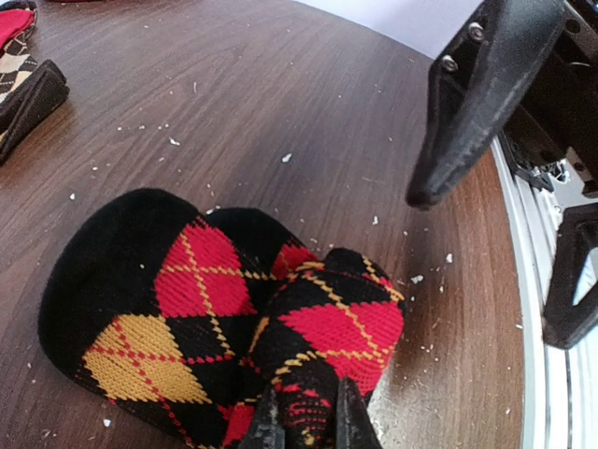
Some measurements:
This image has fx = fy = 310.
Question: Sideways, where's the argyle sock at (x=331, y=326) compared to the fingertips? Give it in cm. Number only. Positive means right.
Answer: 0.6

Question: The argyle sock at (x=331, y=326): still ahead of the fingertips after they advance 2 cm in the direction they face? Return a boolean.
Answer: false

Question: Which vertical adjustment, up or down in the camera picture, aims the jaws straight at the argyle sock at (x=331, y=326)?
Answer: up

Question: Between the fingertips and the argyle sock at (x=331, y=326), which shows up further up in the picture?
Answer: the argyle sock at (x=331, y=326)

